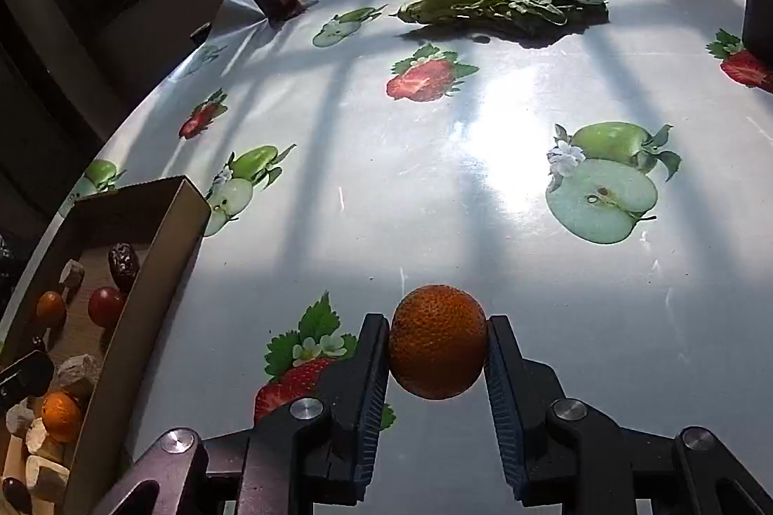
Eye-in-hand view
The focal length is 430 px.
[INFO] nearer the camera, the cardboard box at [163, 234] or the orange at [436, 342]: the orange
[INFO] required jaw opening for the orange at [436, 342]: 25 millimetres
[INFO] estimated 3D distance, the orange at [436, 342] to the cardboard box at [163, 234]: 232 millimetres
